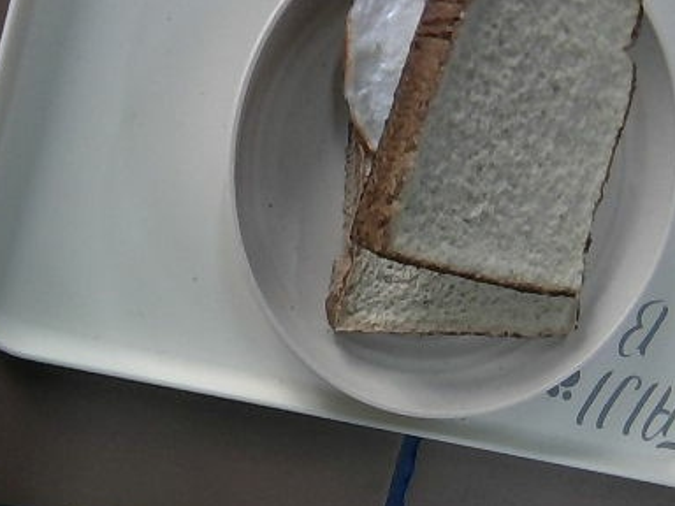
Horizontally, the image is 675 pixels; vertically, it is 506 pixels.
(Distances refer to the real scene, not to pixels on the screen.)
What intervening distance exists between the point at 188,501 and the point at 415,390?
0.103 metres

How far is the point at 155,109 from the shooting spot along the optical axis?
29.5 cm

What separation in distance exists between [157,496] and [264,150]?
14.3cm

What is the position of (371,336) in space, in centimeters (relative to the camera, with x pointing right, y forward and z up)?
(1.4, 33.6, -3.4)

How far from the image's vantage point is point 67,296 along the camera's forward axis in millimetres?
291

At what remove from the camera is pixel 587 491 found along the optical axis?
402 millimetres

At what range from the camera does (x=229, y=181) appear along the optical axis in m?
0.301

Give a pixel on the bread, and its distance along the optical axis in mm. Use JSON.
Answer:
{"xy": [508, 136], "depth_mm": 294}

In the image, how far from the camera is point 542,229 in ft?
1.040

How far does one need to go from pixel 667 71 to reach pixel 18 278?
10.91 inches

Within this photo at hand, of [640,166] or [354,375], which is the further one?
[640,166]

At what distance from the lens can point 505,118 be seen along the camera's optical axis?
0.291m

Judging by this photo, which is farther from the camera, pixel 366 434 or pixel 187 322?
pixel 366 434

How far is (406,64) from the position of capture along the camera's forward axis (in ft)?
0.917

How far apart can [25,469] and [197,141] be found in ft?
0.459

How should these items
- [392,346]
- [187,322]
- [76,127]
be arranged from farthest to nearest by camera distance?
[392,346] → [187,322] → [76,127]

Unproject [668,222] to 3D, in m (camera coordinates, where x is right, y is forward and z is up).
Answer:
(0.140, 0.361, 0.013)

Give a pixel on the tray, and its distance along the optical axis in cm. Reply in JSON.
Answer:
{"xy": [85, 206], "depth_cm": 28.9}

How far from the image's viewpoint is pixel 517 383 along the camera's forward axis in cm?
35.3

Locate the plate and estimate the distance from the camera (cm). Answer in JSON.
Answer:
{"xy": [278, 257], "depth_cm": 32.2}
